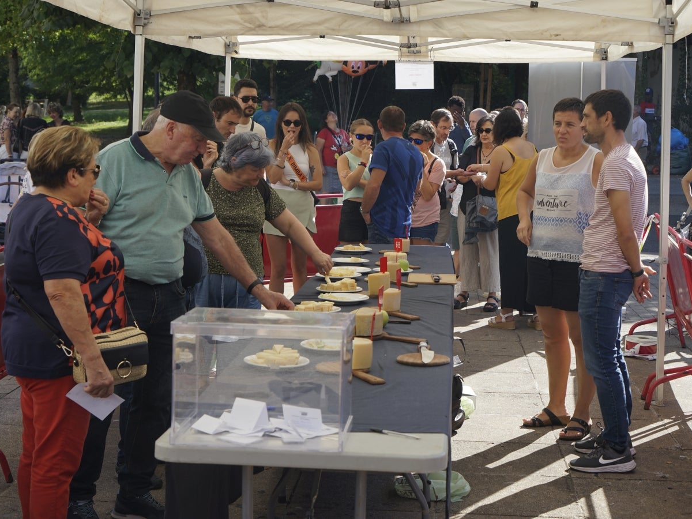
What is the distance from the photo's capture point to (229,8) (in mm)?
5506

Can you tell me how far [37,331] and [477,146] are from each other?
589cm

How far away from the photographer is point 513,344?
7.18 metres

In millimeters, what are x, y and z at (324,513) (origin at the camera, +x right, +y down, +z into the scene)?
(-97, 1176, 3904)

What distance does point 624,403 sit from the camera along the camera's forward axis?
14.1 ft

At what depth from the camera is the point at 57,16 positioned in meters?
14.5

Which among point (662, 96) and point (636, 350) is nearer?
point (662, 96)

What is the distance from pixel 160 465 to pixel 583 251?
2.54 m

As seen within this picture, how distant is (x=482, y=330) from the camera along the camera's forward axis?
25.1ft

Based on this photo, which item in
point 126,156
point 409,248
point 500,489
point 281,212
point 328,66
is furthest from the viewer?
point 328,66

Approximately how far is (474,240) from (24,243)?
580 cm

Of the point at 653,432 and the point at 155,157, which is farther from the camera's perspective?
the point at 653,432

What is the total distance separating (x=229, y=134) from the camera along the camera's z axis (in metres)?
5.68

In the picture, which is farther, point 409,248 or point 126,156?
point 409,248

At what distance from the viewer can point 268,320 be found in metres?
2.55

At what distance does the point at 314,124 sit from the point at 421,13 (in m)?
18.3

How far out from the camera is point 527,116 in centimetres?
1008

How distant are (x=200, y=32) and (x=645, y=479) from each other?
3.79m

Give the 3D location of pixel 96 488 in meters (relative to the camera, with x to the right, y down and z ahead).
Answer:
(-1.18, 1.09, 4.02)

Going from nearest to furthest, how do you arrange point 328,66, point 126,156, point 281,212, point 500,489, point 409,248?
point 126,156, point 500,489, point 281,212, point 409,248, point 328,66

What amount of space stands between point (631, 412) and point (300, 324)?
9.81ft

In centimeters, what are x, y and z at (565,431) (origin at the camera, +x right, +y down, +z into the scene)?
(128, 100, 490)

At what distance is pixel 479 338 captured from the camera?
7.35 meters
